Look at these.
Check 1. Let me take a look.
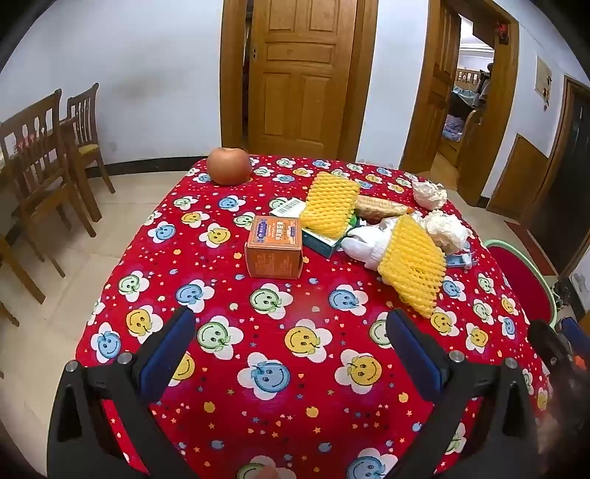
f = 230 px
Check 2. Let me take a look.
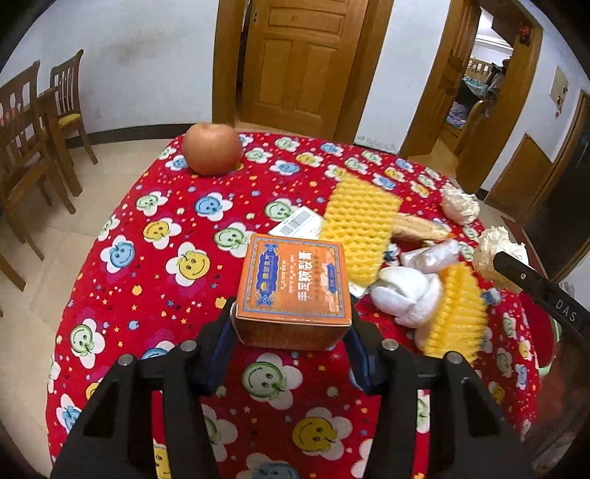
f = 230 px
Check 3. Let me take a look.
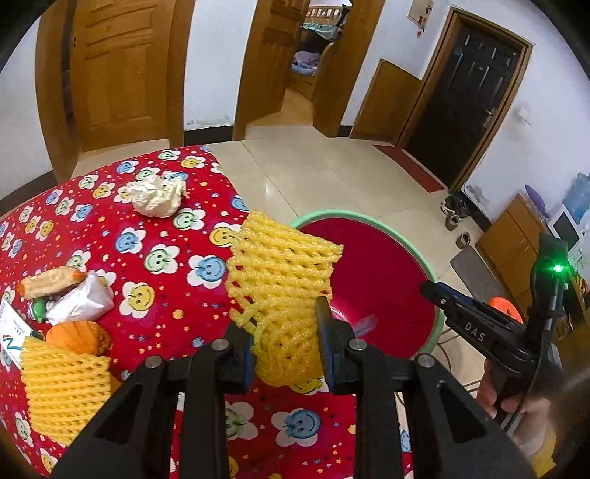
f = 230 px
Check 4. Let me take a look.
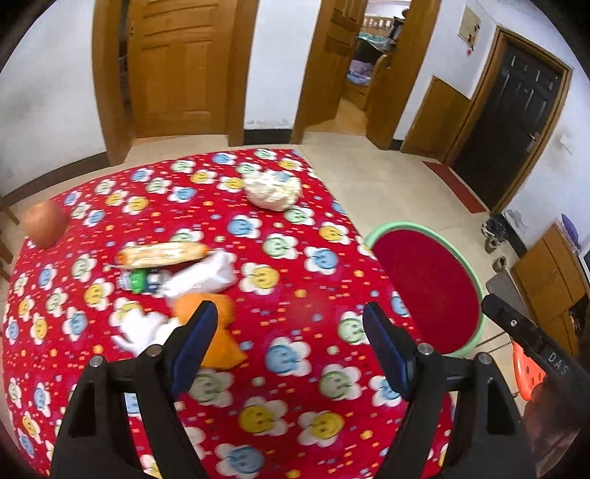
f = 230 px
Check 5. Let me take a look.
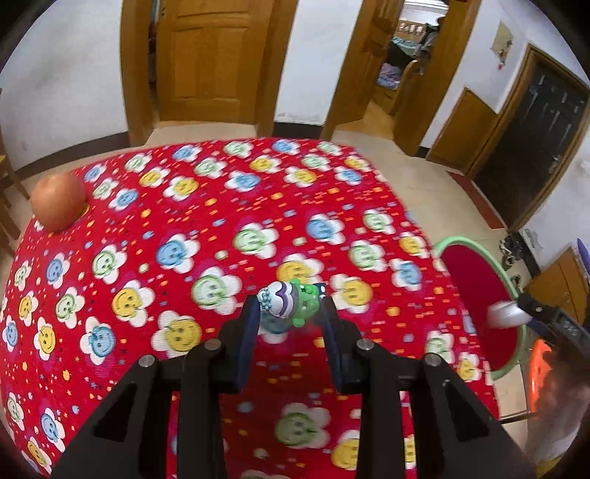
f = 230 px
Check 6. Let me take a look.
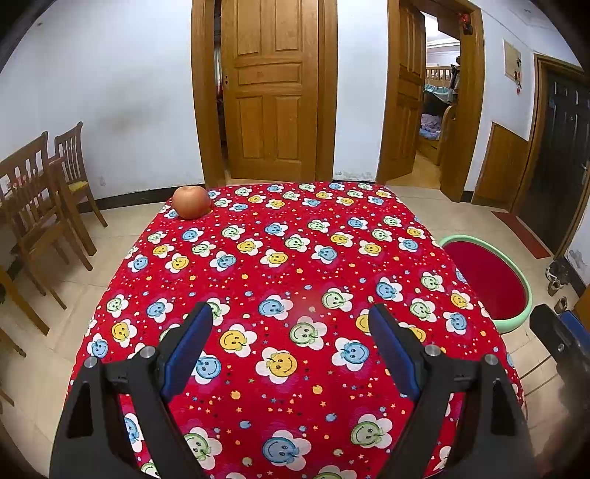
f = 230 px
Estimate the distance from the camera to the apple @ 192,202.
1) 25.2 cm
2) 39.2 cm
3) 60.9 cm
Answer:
2)
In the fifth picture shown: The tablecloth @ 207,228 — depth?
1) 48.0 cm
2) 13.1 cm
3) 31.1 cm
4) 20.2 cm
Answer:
4)
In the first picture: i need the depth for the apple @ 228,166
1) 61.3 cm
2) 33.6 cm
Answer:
2)
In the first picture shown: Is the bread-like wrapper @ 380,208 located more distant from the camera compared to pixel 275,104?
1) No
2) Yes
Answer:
1)
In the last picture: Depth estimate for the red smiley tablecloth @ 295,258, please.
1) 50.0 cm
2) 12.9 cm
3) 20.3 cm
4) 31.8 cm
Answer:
4)
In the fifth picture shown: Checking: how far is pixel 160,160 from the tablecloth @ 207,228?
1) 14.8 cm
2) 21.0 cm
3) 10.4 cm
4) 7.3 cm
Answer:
1)
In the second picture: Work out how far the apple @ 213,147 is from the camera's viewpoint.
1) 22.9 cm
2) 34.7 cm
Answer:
1)
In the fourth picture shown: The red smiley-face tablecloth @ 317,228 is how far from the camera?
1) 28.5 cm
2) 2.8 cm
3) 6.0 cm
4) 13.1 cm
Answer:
1)
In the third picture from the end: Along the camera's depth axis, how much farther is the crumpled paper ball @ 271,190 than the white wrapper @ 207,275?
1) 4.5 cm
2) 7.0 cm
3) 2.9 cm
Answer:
2)
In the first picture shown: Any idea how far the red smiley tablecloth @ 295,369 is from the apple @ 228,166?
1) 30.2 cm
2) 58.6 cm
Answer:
1)
